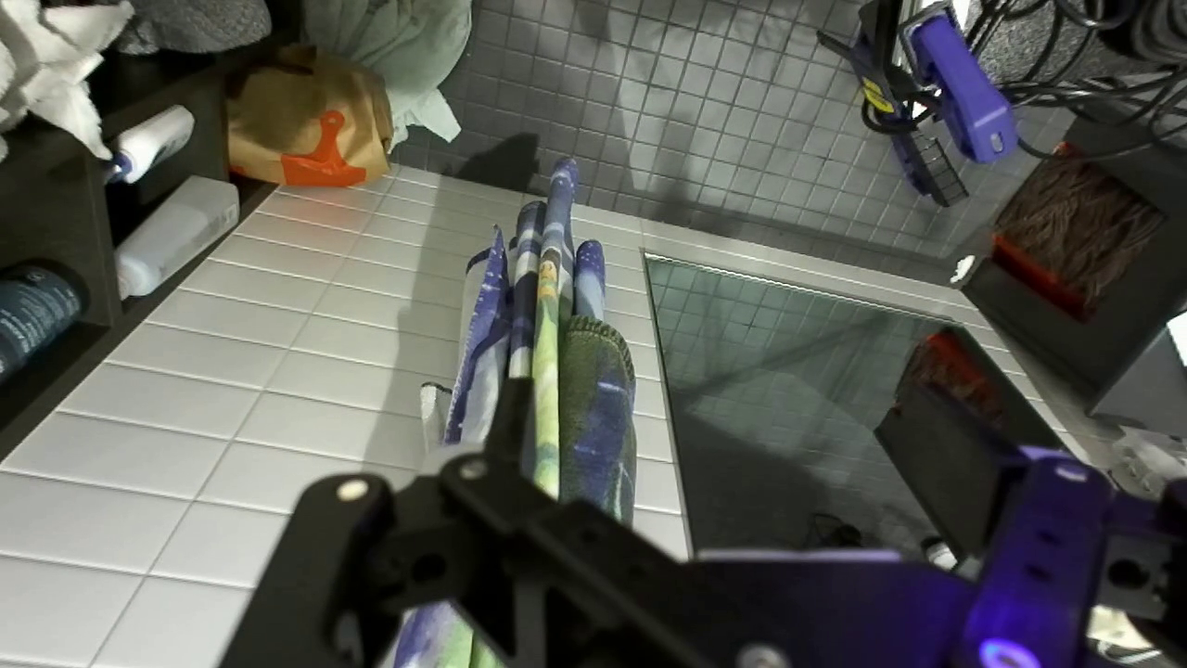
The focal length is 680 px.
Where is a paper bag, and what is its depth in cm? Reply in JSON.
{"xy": [307, 109], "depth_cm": 94.1}
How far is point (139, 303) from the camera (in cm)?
74.3
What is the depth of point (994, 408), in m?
1.257
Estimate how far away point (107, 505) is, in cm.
55.7
